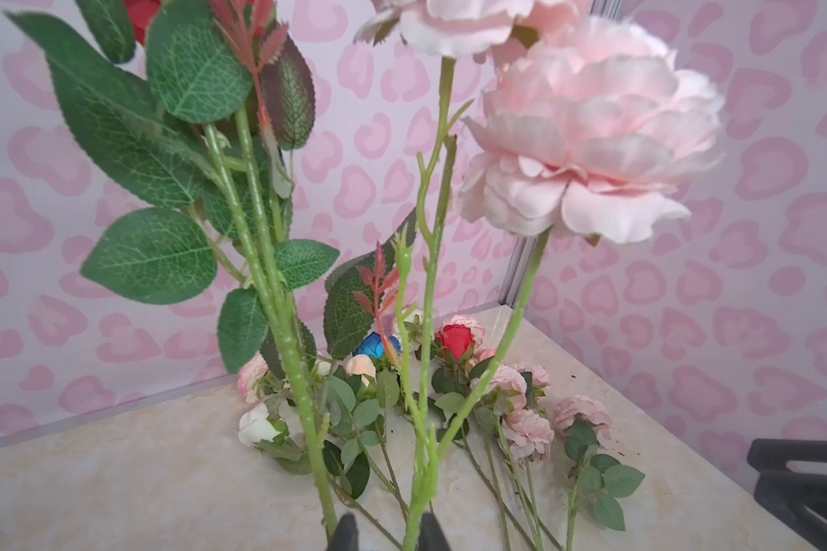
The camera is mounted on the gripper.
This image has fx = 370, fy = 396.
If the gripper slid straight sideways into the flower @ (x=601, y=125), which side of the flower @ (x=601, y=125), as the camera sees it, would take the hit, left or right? left
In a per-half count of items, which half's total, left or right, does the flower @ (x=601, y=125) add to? right
